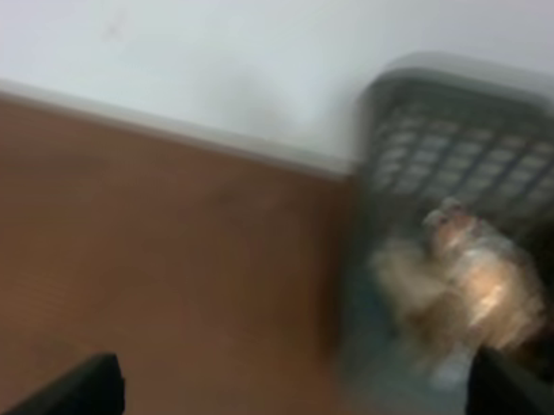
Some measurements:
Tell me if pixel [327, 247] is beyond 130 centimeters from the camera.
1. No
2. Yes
1
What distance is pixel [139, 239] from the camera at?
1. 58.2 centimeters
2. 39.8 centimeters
1
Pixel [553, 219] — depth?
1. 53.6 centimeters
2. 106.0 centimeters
1
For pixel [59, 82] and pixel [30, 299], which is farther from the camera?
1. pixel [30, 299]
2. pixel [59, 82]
2
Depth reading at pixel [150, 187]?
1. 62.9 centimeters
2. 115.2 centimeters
1
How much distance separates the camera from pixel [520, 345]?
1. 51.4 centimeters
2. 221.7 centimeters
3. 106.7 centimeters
1
